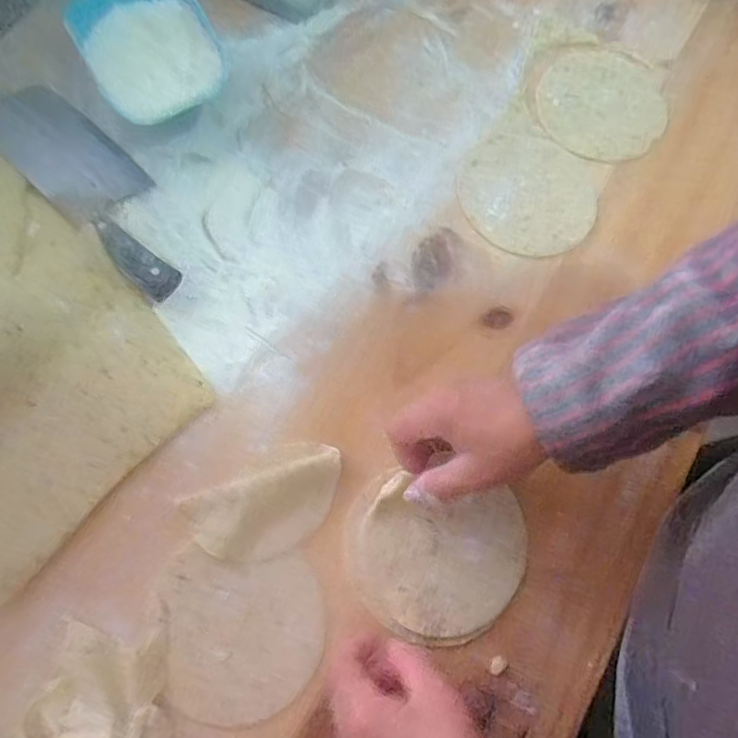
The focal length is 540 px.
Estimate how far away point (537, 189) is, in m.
0.519
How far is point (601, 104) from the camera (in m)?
0.552
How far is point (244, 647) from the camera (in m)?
0.397
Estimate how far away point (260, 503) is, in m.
0.410
